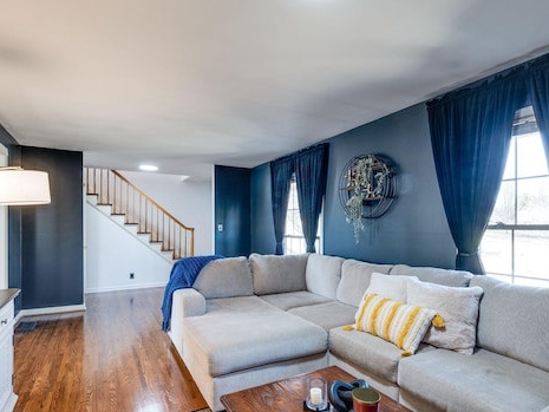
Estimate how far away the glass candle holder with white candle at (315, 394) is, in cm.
146.2
